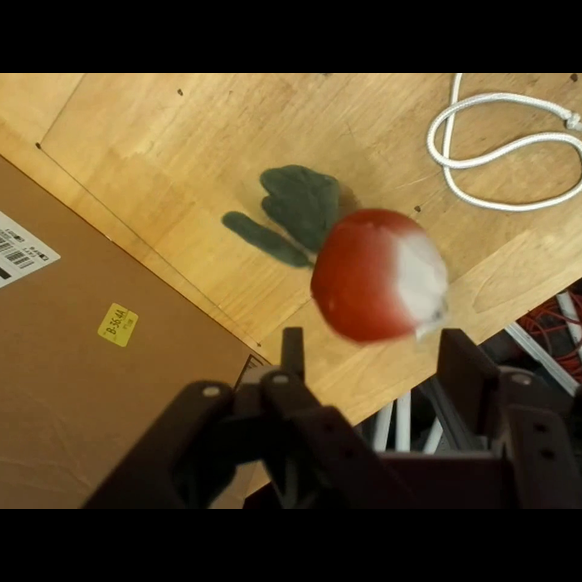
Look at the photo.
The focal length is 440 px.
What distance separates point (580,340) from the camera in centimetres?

118.6 centimetres.

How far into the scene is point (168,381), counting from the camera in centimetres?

36.9 centimetres.

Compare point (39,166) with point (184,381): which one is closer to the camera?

Point (184,381).

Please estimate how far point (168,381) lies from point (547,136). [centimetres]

37.0 centimetres.

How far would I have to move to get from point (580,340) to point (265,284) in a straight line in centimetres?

108.3 centimetres.

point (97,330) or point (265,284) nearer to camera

Point (97,330).

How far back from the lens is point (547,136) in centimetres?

36.3 centimetres.

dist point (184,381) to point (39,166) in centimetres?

27.5 centimetres.

